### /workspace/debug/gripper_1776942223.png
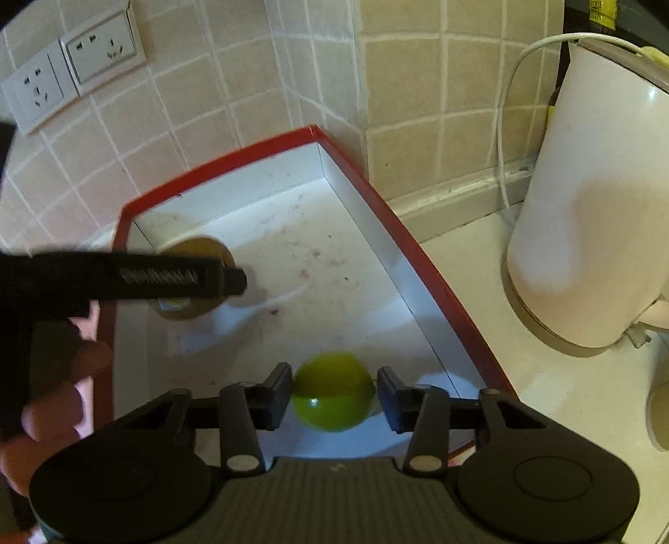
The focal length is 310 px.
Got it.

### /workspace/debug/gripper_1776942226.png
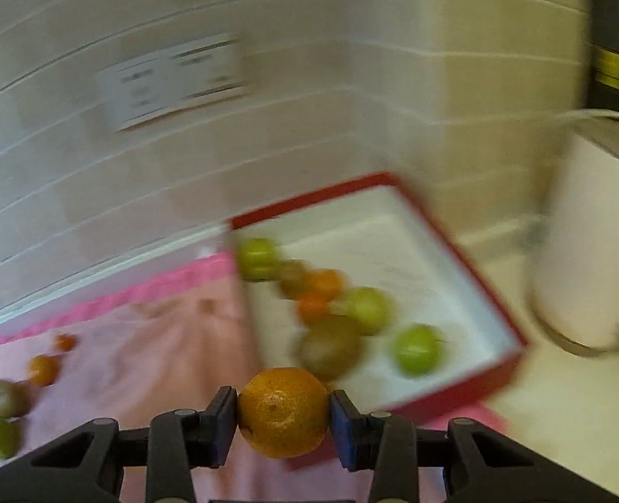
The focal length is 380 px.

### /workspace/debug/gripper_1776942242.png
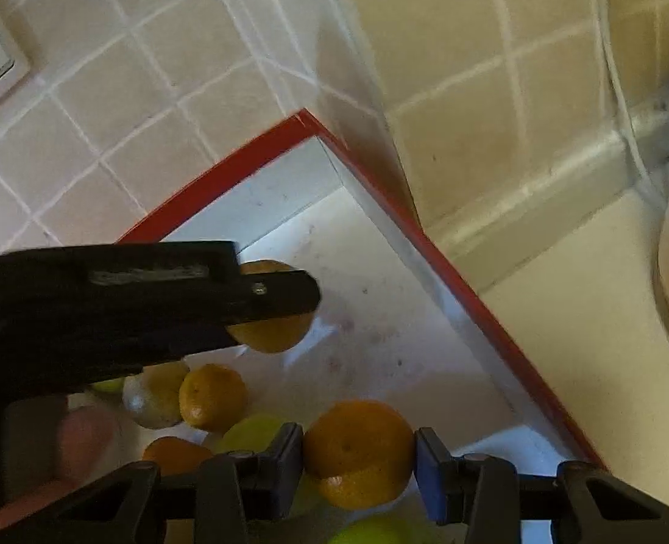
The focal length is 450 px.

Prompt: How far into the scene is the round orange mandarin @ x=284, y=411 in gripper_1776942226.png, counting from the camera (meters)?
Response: The camera is 0.112 m from the round orange mandarin @ x=284, y=411 in gripper_1776942226.png.

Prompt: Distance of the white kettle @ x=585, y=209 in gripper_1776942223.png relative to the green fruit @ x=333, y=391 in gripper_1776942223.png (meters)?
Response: Somewhere around 0.197 m.

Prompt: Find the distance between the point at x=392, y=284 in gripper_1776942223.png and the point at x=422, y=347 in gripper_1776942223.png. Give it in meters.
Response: Around 0.057 m.

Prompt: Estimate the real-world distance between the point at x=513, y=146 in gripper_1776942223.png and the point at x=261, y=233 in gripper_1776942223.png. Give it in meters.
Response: Just about 0.298 m.

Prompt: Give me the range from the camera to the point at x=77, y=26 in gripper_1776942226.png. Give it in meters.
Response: 0.337 m, roughly.

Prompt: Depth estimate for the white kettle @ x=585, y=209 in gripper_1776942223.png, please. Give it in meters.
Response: Roughly 0.156 m from the viewpoint.

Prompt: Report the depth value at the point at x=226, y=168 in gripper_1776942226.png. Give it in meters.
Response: 0.523 m from the camera.

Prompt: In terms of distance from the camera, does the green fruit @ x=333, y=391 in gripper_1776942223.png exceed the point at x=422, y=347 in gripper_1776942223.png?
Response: no

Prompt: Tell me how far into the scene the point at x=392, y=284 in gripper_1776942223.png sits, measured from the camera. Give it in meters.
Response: Approximately 0.247 m.

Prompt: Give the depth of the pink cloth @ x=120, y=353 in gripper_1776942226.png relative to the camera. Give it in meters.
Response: About 0.403 m from the camera.

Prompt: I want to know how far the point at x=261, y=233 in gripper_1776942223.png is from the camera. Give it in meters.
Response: Estimated at 0.303 m.

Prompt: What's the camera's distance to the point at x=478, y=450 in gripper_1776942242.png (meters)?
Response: Looks like 0.178 m.

